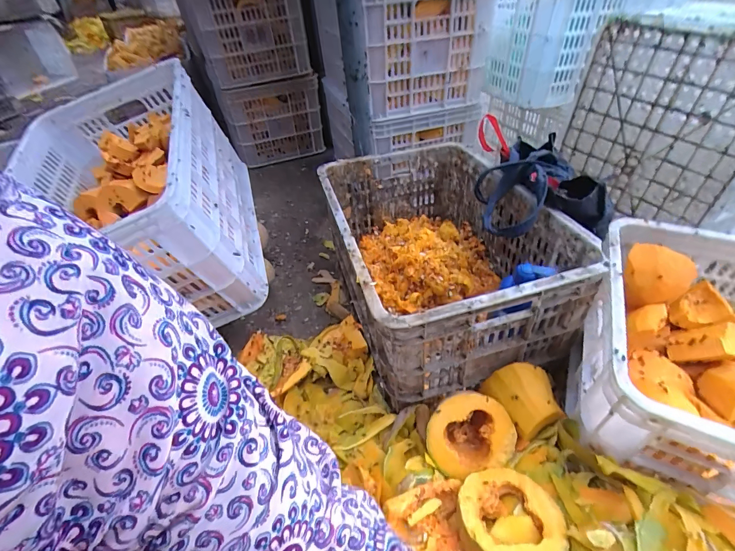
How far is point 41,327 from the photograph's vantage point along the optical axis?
0.110m

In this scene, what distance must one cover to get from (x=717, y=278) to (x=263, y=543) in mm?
780

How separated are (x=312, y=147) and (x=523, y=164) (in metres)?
1.183

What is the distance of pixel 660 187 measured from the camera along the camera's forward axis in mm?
756

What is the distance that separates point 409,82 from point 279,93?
730 mm

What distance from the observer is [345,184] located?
91.6cm

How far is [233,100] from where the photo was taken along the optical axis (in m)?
1.448

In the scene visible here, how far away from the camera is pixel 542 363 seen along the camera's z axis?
2.017 feet

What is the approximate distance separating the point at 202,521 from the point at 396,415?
474 mm

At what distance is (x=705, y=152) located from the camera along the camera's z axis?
26.63 inches

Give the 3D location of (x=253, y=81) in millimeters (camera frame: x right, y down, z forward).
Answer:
(-473, -805, 1498)

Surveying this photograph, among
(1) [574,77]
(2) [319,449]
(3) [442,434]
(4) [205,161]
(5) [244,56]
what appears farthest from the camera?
(5) [244,56]

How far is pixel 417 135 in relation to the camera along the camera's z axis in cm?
111.5

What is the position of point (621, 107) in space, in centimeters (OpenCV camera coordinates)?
(54.6, -36.2, 77.5)

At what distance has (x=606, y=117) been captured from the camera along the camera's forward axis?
2.646 ft

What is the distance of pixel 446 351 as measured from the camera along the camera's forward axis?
1.744ft

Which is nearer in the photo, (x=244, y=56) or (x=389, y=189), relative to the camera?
(x=389, y=189)

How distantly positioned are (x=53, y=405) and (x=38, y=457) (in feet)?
0.047

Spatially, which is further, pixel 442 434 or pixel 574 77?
pixel 574 77

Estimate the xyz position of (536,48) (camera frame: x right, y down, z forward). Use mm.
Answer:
(501, -673, 1068)

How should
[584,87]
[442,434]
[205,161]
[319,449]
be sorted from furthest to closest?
[584,87] → [205,161] → [442,434] → [319,449]

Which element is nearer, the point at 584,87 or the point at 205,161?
the point at 205,161

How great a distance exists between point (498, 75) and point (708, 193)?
0.743 metres
